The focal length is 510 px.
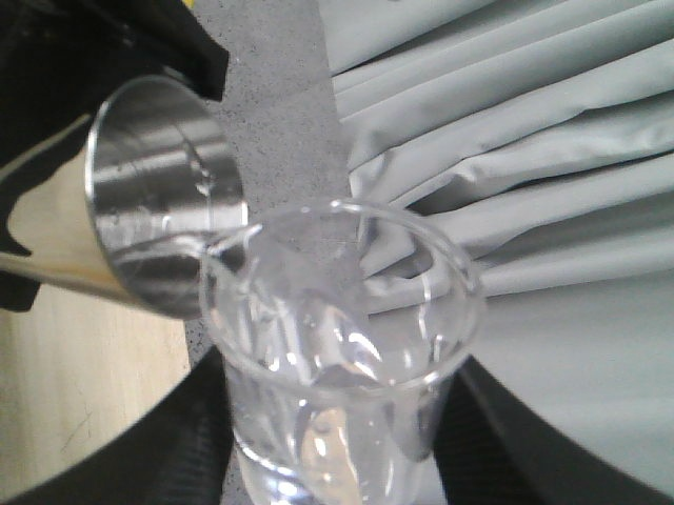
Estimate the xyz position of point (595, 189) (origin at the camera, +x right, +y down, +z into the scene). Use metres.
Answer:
(0.233, -0.047, 0.475)

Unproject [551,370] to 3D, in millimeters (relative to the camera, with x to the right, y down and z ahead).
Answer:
(211, 130, 520)

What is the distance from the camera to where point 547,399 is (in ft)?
1.690

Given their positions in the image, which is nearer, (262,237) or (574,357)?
(262,237)

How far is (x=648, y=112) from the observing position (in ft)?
1.556

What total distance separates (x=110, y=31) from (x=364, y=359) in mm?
106

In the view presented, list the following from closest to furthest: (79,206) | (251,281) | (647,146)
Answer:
(79,206) < (251,281) < (647,146)

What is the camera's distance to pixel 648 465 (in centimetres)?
47.5

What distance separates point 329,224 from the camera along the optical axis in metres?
0.109

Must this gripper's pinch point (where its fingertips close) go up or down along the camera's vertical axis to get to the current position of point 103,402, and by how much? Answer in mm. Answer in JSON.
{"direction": "down", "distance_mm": 43}

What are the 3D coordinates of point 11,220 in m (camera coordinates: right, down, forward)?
(-0.063, -0.004, 0.099)

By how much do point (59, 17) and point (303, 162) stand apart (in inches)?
15.50

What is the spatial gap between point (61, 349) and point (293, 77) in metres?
0.374

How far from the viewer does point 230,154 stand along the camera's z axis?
0.116 meters

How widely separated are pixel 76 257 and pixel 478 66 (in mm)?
508

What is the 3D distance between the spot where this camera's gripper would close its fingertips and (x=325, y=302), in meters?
0.029

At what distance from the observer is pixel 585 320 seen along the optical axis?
1.695 ft

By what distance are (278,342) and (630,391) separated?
1.536 feet

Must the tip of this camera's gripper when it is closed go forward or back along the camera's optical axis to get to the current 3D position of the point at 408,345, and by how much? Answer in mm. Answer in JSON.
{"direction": "forward", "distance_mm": 31}

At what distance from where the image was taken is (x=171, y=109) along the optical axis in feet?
0.342

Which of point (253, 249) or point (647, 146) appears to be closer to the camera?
point (253, 249)

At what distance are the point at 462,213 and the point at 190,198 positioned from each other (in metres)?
0.451

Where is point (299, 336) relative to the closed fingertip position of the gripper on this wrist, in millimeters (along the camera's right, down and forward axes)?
(-12, -6, 22)

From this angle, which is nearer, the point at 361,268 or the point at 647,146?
the point at 361,268

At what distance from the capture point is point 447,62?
551mm

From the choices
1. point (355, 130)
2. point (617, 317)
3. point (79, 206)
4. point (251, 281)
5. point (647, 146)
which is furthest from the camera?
point (355, 130)

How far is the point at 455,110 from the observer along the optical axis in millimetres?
558
